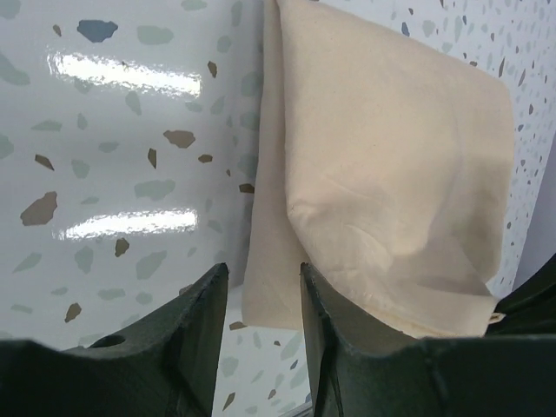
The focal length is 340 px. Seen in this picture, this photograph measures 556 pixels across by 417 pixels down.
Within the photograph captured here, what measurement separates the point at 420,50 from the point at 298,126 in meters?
0.138

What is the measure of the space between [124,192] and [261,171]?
0.087 meters

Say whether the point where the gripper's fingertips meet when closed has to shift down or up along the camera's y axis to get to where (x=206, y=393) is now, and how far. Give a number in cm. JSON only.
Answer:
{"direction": "down", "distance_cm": 2.9}

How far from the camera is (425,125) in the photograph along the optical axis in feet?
0.906

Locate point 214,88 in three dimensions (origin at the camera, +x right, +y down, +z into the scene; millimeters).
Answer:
(-47, -83, 227)

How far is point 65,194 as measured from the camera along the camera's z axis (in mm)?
190

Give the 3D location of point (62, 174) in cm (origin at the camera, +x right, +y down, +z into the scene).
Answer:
(-12.4, -2.1, 18.7)

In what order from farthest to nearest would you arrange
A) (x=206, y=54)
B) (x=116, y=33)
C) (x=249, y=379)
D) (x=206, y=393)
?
1. (x=249, y=379)
2. (x=206, y=54)
3. (x=116, y=33)
4. (x=206, y=393)

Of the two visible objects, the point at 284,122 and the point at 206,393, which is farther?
the point at 284,122

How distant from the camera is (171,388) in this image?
0.067m

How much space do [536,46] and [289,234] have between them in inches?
21.00

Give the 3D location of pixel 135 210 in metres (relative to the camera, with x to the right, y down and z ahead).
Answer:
(-0.095, 0.000, 0.216)

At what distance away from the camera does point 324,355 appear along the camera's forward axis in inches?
3.01

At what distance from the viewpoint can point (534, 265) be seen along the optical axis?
2.294ft

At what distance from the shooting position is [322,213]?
0.757 feet

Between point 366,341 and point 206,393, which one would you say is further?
point 206,393

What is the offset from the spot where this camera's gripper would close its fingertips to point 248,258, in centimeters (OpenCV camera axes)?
(-1.5, 0.8, 8.3)

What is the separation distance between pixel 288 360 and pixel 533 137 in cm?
56.9

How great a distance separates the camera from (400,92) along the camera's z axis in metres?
0.258

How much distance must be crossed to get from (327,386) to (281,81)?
183mm

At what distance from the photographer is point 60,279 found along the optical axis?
20.0cm

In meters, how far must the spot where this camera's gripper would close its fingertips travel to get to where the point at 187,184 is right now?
0.110

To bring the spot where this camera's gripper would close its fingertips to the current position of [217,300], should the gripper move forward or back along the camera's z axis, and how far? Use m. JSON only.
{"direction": "back", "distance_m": 0.032}

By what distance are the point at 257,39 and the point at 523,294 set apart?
0.271 metres

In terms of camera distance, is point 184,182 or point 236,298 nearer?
point 184,182

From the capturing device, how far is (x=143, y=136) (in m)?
0.208

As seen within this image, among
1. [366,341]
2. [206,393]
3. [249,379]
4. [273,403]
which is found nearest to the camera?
[366,341]
